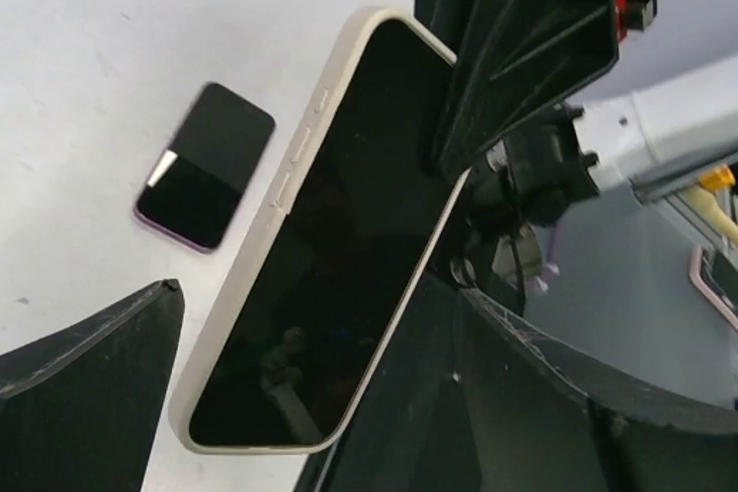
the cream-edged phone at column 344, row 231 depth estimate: 17.9 centimeters
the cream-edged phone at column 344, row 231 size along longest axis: 14.4 centimeters
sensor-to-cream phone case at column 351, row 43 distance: 15.8 centimeters
